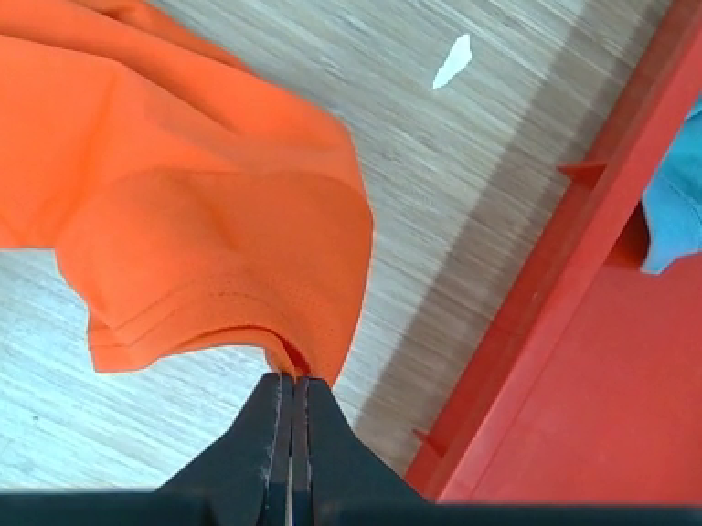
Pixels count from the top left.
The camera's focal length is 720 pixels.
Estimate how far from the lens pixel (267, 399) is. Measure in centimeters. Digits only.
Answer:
12.4
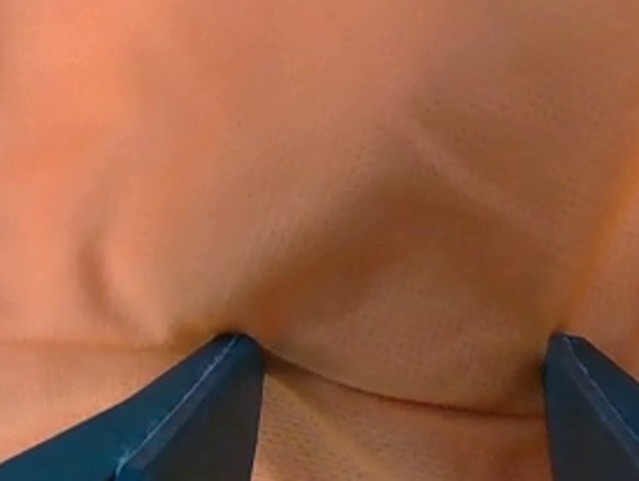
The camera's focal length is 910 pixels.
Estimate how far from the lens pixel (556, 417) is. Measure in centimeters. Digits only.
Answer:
13.5
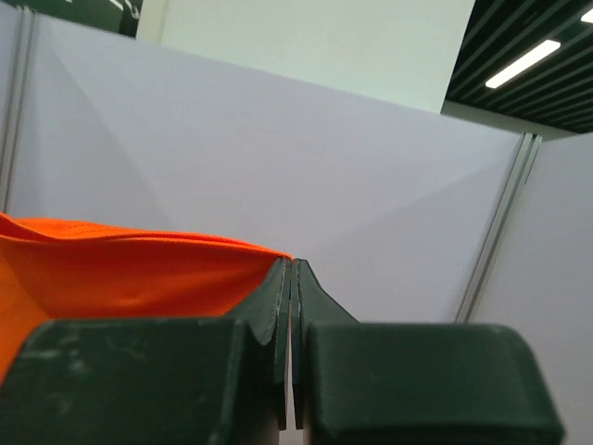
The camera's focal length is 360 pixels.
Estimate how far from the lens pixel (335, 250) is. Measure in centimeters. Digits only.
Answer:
83.8
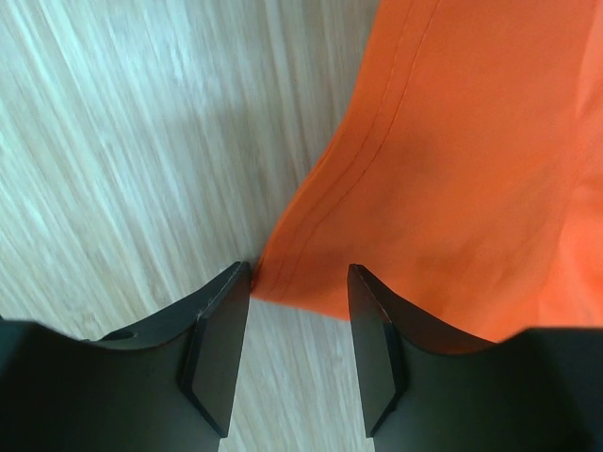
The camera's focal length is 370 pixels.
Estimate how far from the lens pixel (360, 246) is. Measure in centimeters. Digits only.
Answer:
14.7
